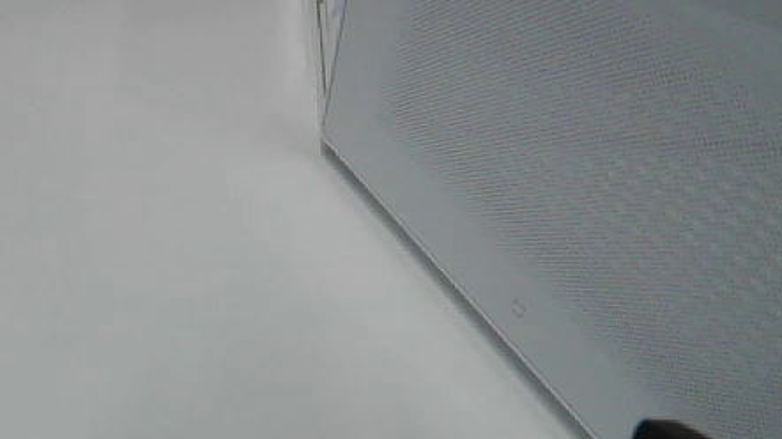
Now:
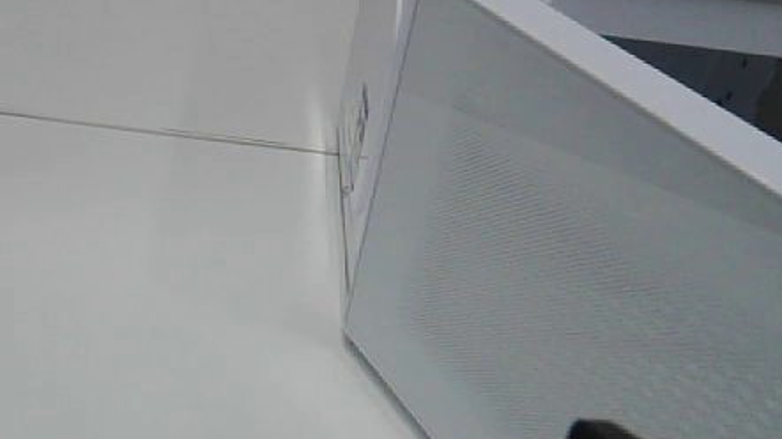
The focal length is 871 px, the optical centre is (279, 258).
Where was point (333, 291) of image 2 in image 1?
[311, 102]
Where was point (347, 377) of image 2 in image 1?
[327, 187]
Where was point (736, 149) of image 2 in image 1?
out of view
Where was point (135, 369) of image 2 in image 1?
[108, 186]
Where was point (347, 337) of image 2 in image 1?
[326, 145]
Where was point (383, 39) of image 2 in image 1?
out of view
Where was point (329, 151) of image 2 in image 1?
out of view
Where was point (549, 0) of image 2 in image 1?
out of view
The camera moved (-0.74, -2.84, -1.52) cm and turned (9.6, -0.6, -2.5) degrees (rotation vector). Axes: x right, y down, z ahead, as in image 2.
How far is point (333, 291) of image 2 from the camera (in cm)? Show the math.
Same point in image 1: (311, 102)
Lens distortion: small
Corrected for the turn = (311, 102) rotated by (-9.6, 0.6, 2.5) degrees = (323, 251)
Parallax in y = 251 − 291 = -40 px
Pixels from centre = 251 − 258 = -7 px
Depth = (focal length × move down − pixels from centre × move ahead) ÷ parallax = (871 × (-2.84) − (-7) × (-1.52)) ÷ (-40) = (-2473.64 − 10.64) ÷ (-40) = -2484.28 ÷ (-40) = 62.1 cm
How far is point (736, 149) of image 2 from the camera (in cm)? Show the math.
Same point in image 1: out of view, so can't triangulate
Depth ≈ 32.0 cm
